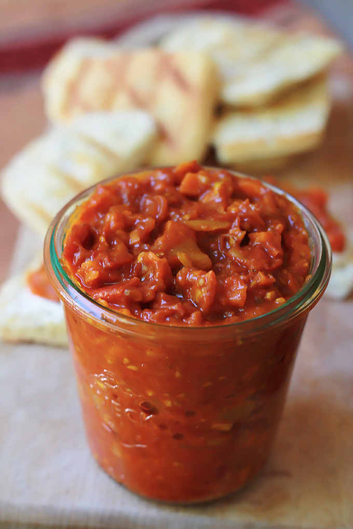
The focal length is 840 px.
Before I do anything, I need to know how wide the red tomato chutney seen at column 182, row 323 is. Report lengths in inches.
The red tomato chutney seen at column 182, row 323: about 3.0 inches.
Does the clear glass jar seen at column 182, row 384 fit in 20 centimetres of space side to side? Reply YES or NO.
YES
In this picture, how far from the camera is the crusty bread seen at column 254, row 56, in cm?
52.4 centimetres.
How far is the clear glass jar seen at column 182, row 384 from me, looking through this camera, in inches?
The depth is 10.3 inches.
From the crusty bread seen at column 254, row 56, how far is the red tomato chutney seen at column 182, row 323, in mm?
Close to 315 millimetres.
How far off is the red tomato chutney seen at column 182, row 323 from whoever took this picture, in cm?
I'd estimate 24.9 centimetres.
